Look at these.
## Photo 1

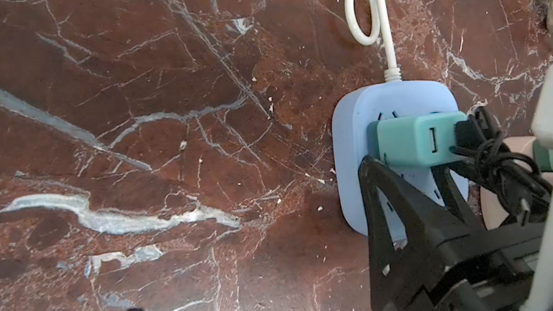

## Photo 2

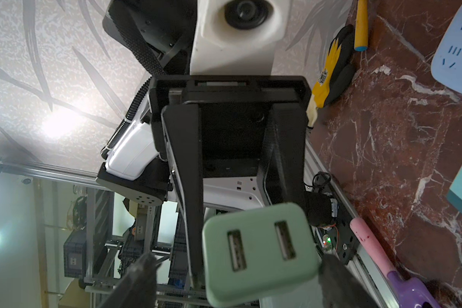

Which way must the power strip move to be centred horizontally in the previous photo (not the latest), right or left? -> left
